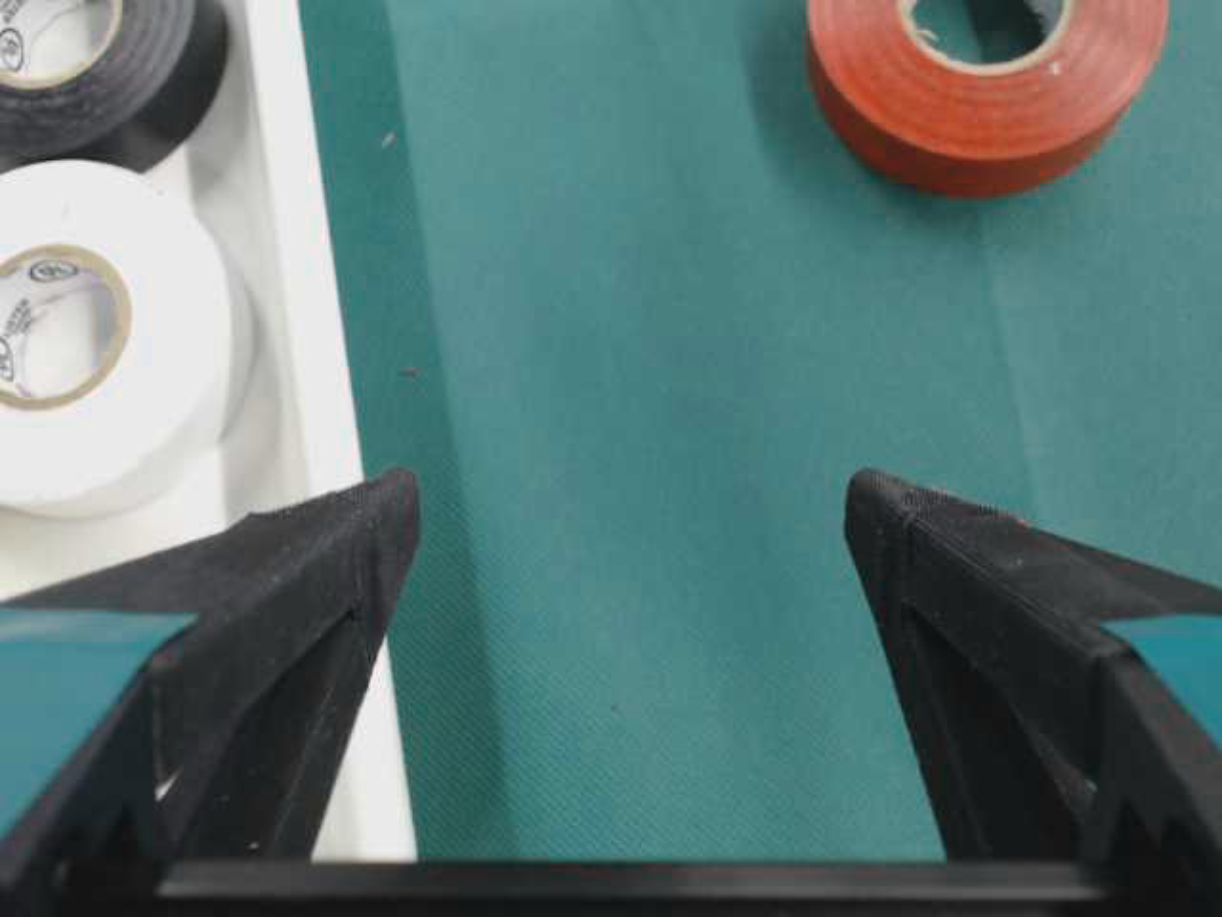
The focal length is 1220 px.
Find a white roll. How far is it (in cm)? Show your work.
Position in the image: (125, 323)
Endpoints: (125, 170), (125, 509)
Size in pixels = 509 − 170 = 339 px
True size ≈ 7.3 cm
Distance = focal length × true size ÷ size in pixels = 1220 × 7.3 ÷ 339 = 26.3 cm
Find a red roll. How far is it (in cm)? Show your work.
Position in the image: (944, 125)
Endpoints: (820, 98), (1133, 98)
Size in pixels = 1133 − 820 = 313 px
True size ≈ 6.2 cm
Distance = focal length × true size ÷ size in pixels = 1220 × 6.2 ÷ 313 = 24.2 cm
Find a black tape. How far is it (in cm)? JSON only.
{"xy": [138, 104], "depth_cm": 26.8}
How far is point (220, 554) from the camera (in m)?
0.12
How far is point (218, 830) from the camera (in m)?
0.12
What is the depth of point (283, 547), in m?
0.13
